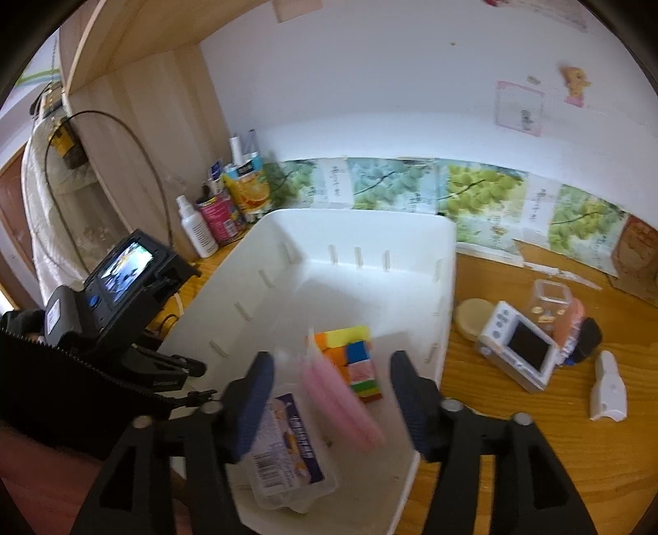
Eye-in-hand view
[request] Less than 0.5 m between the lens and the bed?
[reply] Not found.
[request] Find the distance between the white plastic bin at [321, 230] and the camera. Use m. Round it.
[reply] 0.33
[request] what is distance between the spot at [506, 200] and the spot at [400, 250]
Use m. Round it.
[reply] 0.22
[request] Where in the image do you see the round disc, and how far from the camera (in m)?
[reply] [472, 321], 0.24 m
